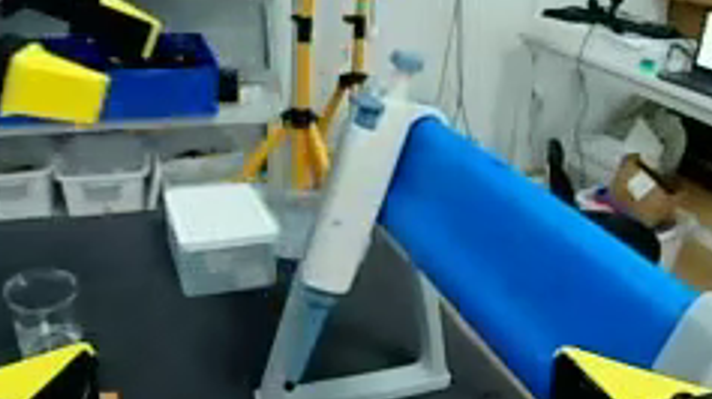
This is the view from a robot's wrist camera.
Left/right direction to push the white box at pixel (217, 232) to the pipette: right.
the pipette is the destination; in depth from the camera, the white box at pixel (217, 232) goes closer
